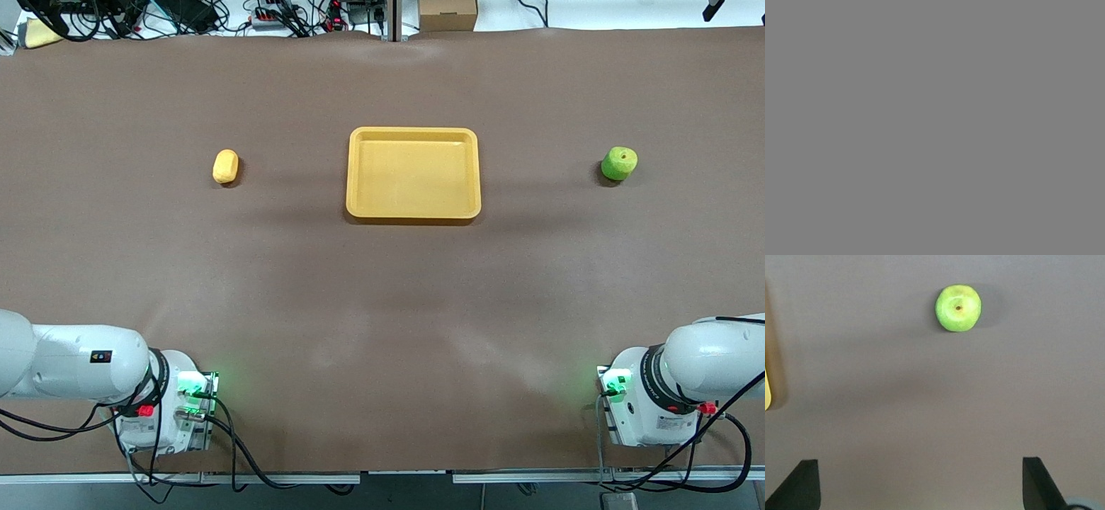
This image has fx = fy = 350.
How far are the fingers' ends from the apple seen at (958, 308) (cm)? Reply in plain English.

Straight-line range from the fingertips to the apple seen at (958, 308): 40.5 cm.

